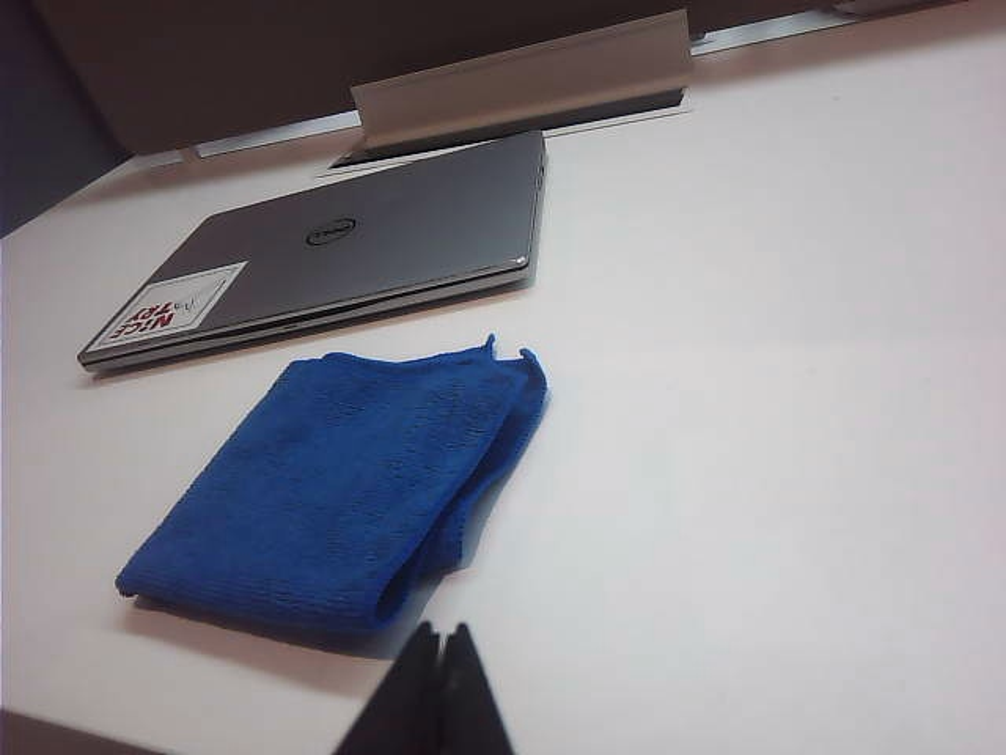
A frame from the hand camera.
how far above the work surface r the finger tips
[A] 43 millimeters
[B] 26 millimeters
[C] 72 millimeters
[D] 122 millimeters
D

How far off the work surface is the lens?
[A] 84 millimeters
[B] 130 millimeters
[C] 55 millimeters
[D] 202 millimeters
D

